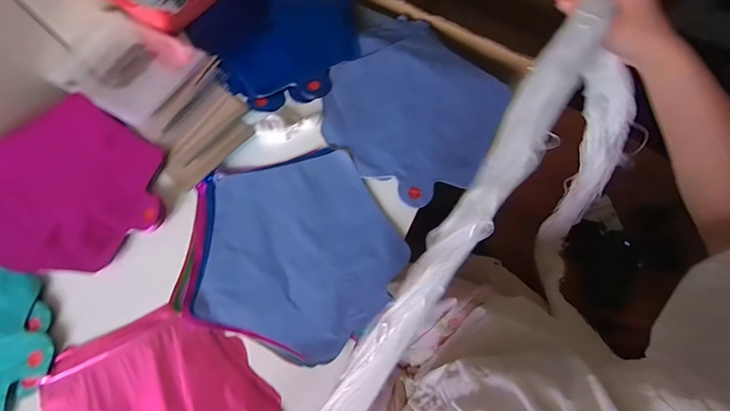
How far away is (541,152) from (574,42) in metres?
0.121

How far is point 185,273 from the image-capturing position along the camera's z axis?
41.3cm

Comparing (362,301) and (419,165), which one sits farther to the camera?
(419,165)

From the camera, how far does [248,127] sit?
0.475 m

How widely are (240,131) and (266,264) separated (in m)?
0.183

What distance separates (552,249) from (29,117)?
32.76 inches

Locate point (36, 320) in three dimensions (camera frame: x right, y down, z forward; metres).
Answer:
(-0.360, 0.126, 0.396)

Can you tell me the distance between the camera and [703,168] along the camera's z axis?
0.367 meters

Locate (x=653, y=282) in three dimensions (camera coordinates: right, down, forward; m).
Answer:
(0.615, 0.164, 0.770)

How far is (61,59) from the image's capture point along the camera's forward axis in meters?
0.511

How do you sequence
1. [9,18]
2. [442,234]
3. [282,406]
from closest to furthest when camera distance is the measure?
[442,234] < [282,406] < [9,18]

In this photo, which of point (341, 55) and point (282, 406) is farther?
point (341, 55)

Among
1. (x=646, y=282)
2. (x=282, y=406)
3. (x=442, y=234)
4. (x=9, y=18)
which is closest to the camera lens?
(x=442, y=234)

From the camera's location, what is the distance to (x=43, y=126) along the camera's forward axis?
0.478 metres

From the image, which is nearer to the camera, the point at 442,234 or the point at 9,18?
the point at 442,234

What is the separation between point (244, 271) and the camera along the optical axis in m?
0.413

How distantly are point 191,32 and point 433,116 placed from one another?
0.382 m

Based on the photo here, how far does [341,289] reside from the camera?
16.00 inches

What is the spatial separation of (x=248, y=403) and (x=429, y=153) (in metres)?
0.351

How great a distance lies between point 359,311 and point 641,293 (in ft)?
2.348

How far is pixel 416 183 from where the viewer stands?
0.446 m

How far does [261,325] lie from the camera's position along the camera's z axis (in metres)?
0.397

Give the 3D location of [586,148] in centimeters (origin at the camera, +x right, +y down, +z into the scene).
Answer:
(30.3, -7.9, 49.5)
